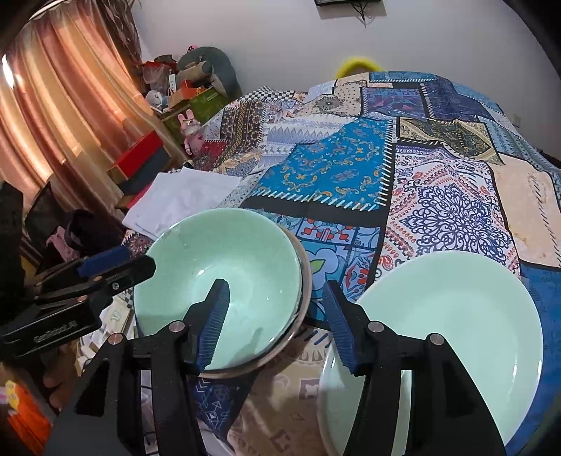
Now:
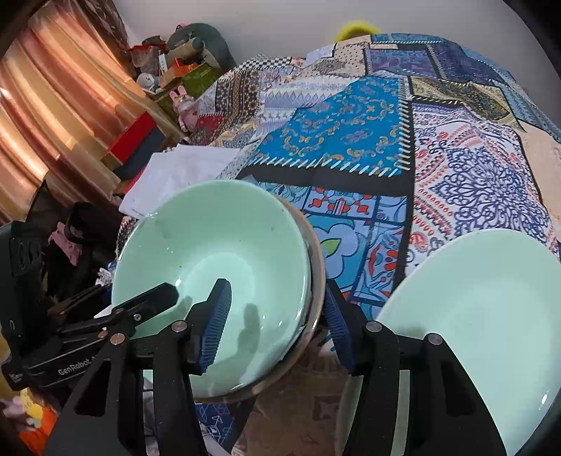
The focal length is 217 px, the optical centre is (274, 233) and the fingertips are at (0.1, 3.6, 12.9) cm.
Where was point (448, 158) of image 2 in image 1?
[419, 195]
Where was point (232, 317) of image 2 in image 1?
[230, 317]
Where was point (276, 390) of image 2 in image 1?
[269, 376]
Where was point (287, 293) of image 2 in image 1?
[280, 297]
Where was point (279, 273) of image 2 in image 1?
[275, 283]
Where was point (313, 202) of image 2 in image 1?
[304, 230]
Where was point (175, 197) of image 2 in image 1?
[191, 218]
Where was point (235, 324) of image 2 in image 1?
[233, 323]
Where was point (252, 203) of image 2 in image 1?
[257, 228]
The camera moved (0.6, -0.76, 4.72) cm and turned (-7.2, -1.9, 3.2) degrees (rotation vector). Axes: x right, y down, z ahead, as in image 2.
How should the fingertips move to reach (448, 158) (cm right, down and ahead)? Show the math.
In image 1: (419, 195)
Lens distortion: too large to triangulate
Estimated depth ~ 14.7 cm
Right of the camera ~ 16.6 cm
Down from the camera ~ -7.1 cm
Offset = (right, down, depth) - fingertips = (16.6, -7.1, 14.7) - (0.1, 3.6, 12.9) = (16.5, -10.7, 1.8) cm
If I closed now, would that point be between the fingertips? no
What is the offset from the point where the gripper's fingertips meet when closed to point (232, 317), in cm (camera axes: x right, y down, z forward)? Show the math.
In image 1: (230, 317)
Lens distortion: small
With the camera's turn undone = (230, 317) rotated by (7.2, 1.9, -3.2) degrees = (243, 289)
Disparity in y = 289 - 317 = -28 px
Pixels from centre = 289 - 233 = 56 px
Depth = (focal length * move down - pixels from centre * move ahead) / disparity = (217 * (-0.76) - 56 * 4.72) / (-28) = (-164.92 - 264.32) / (-28) = -429.24 / (-28) = 15.3 cm
Right of the camera ~ -3.1 cm
Down from the camera ~ 6.4 cm
Offset = (right, down, depth) - fingertips = (-3.1, 6.4, 15.3) - (0.1, 3.6, 12.9) = (-3.2, 2.8, 2.4) cm
If I closed now, would that point be between the fingertips? no
